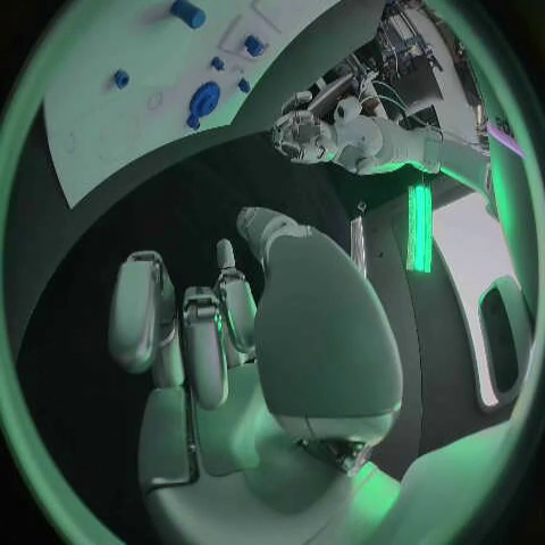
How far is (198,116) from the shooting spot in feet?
0.660

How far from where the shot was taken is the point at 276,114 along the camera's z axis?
1.716 feet

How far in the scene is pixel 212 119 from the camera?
0.266 m

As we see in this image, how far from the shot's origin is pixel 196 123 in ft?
0.700

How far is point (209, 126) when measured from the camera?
279 mm

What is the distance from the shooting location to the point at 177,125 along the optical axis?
195 millimetres
